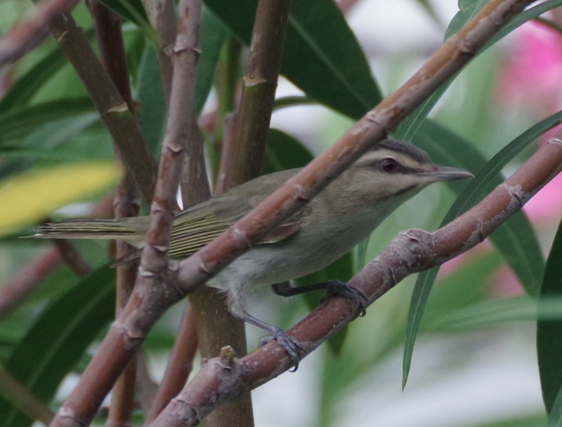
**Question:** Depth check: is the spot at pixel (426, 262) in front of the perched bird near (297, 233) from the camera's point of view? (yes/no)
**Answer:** yes

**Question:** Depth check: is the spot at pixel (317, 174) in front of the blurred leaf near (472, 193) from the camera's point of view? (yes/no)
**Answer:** yes

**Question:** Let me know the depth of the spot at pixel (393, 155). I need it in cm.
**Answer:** ~39.9 cm

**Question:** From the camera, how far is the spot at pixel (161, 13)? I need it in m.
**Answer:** ~0.321 m

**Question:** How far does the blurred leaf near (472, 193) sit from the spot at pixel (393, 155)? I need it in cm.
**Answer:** ~5.3 cm

